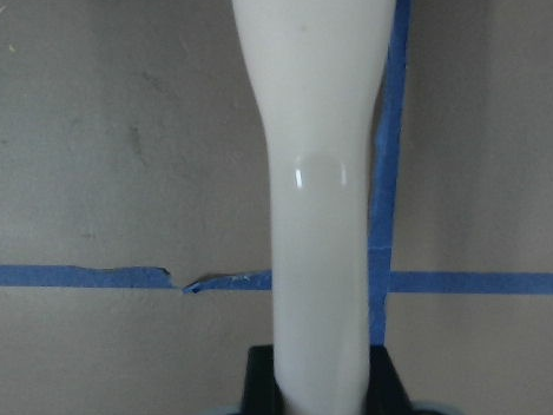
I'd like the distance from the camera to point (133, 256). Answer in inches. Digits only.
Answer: 8.7
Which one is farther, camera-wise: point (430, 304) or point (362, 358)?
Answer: point (430, 304)
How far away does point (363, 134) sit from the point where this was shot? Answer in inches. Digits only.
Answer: 4.9
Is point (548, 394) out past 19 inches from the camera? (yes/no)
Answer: No
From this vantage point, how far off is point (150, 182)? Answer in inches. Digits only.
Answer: 8.2
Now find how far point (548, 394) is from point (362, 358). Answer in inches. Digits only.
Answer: 6.2
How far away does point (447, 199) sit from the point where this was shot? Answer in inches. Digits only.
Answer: 8.2
